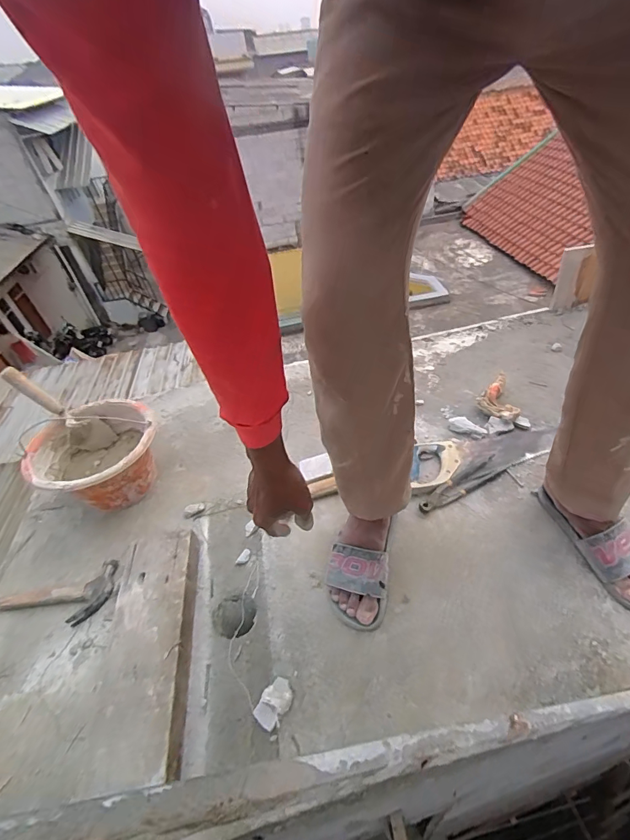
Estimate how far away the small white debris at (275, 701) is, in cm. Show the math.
Opposite edges: (288, 680), (259, 726)
Actual size ≈ 8.3 cm
Size in pixels = √((288 - 259)² + (726 - 680)²) = 54 px
Focal length ≈ 410 px
Distance = focal length · actual size / size in pixels = 410 · 8.3 / 54 = 63.0 cm
